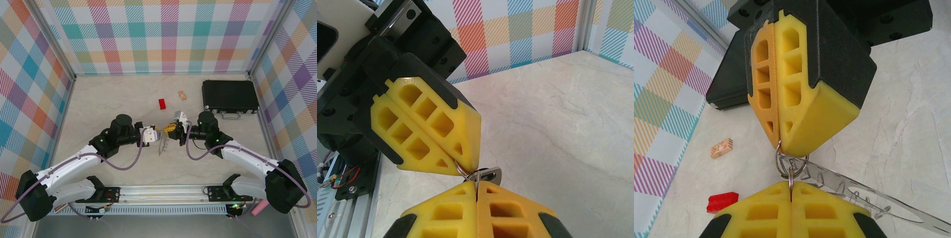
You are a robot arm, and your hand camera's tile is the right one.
<question>the depth at the surface at (843, 210) (centimetres)?</question>
<answer>Around 6.5 cm.</answer>
<question>Which is at a greater distance from the camera, the surface at (732, 88) or the surface at (887, 126)?</question>
<answer>The surface at (732, 88) is deeper.</answer>
<question>Give the depth of the surface at (731, 105) relative to the camera. Measure in centimetres.</question>
<answer>Approximately 53.5 cm.</answer>
